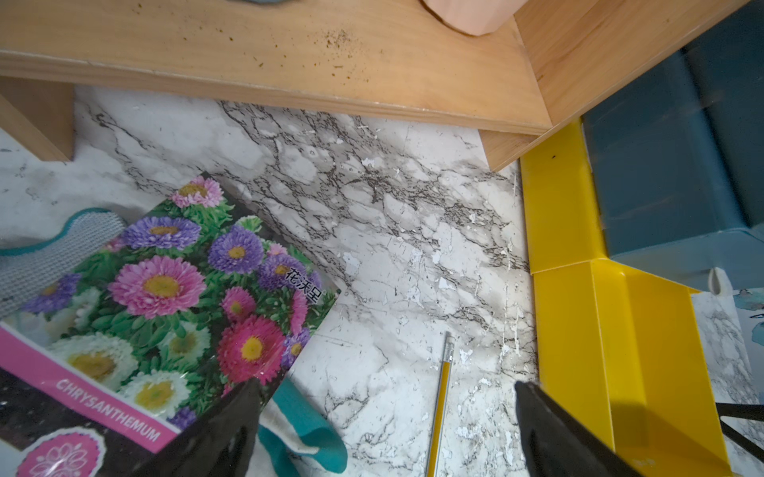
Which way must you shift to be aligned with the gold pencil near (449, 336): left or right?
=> right
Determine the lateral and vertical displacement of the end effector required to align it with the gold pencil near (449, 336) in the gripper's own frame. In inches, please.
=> right: 2.2 in and down: 3.3 in
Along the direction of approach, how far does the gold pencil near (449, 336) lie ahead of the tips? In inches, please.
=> approximately 4.3 in
